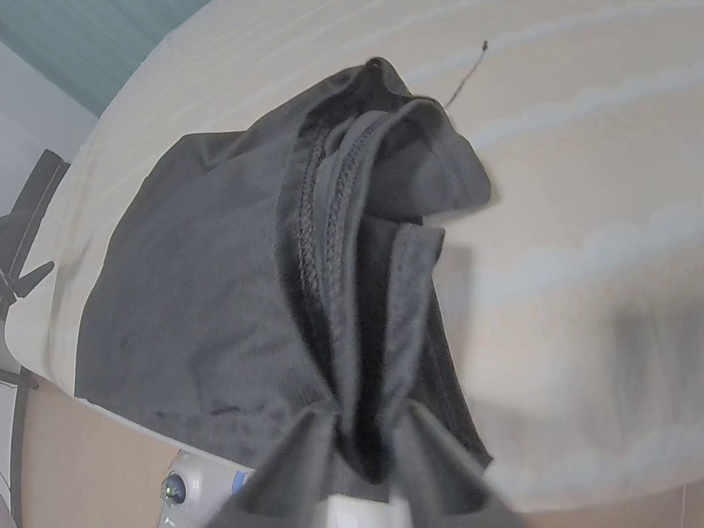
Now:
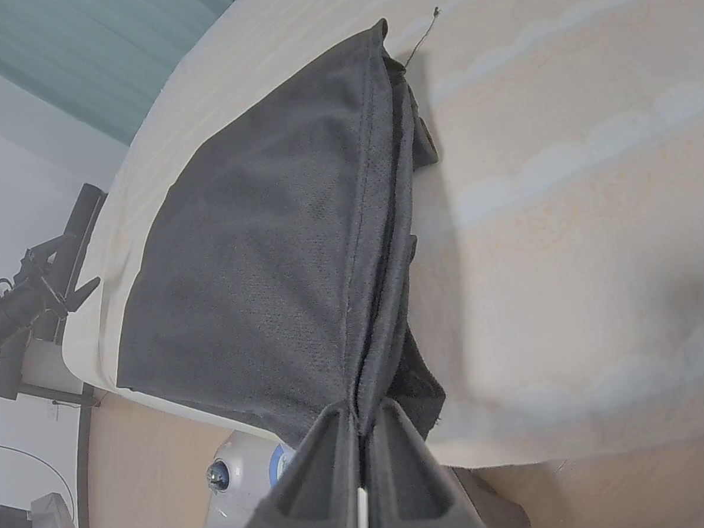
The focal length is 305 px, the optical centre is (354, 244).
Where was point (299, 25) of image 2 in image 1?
[316, 23]
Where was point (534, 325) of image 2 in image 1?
[583, 400]
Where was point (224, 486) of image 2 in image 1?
[180, 500]
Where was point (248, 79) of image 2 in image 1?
[251, 70]
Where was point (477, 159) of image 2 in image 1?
[534, 223]
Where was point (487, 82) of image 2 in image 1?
[544, 139]
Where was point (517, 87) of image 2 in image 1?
[575, 153]
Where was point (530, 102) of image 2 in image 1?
[588, 172]
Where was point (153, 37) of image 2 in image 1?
[143, 8]
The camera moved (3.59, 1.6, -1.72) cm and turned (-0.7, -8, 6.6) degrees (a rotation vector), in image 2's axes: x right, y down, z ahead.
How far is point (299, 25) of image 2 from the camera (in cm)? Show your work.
Same point in image 1: (316, 23)
Lens distortion: too large to triangulate
Estimated depth ≈ 32.3 cm
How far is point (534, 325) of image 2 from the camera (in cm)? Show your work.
Same point in image 1: (583, 400)
Lens distortion: too large to triangulate
Estimated depth ≈ 8.7 cm
